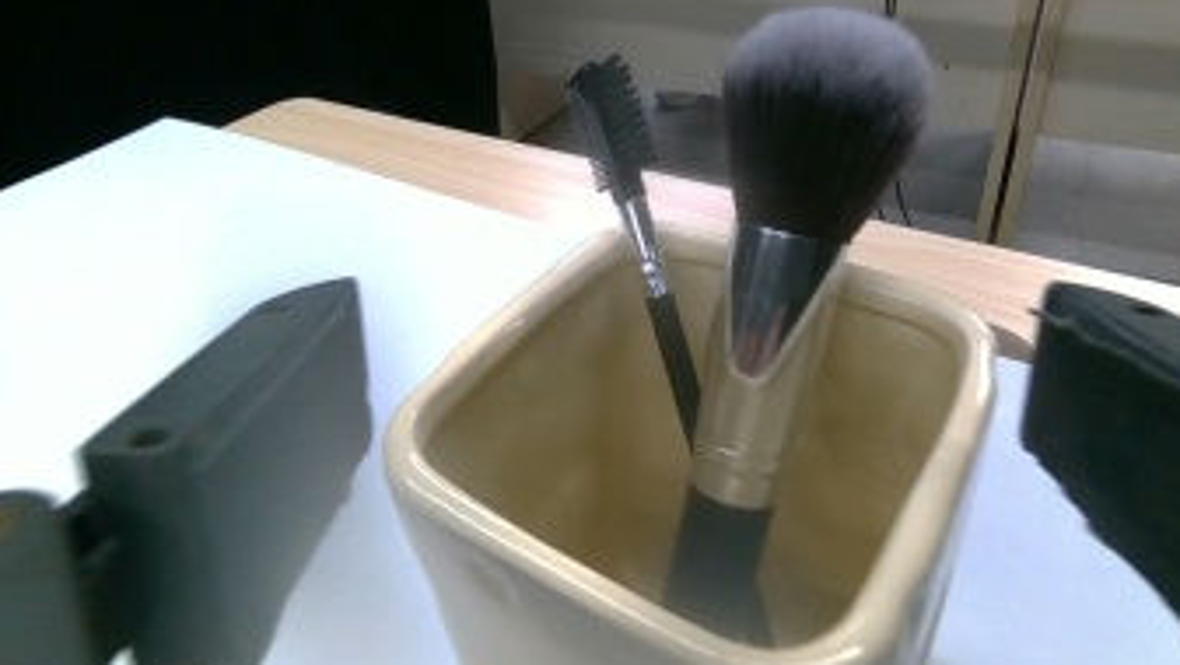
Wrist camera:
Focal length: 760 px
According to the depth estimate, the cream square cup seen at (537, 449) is 15.5 cm from the camera.
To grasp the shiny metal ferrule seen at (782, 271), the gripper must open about 1.8 cm.
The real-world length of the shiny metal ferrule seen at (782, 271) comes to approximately 5.0 cm.
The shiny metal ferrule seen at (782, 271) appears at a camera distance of 12.9 cm.
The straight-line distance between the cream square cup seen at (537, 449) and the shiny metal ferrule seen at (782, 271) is 6.3 cm.
